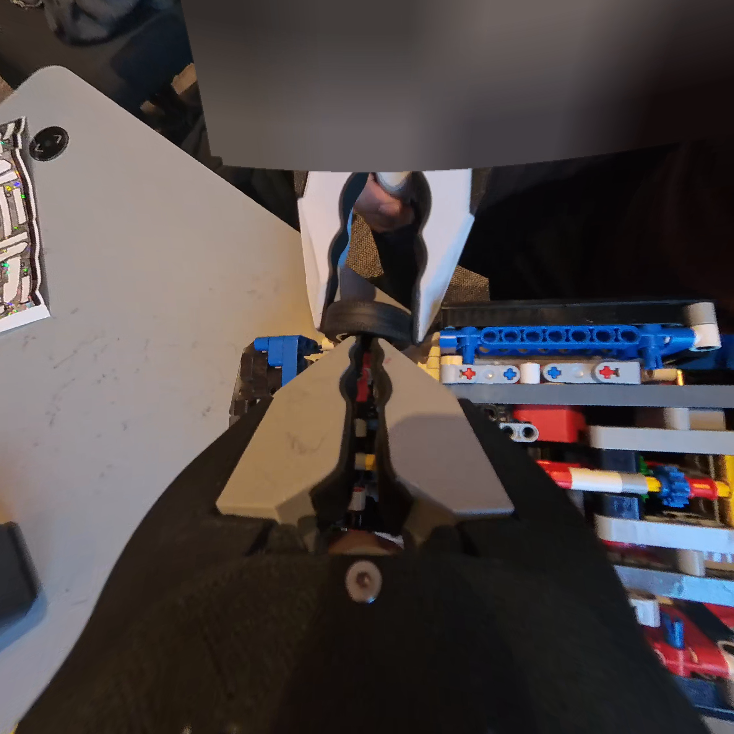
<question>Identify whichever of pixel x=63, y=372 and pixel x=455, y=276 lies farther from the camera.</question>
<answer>pixel x=455, y=276</answer>
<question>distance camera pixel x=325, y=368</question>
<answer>4 in</answer>
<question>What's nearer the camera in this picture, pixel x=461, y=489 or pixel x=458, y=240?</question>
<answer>pixel x=461, y=489</answer>
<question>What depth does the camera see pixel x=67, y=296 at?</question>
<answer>9 in</answer>
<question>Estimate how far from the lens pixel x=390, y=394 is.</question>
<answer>4 in</answer>
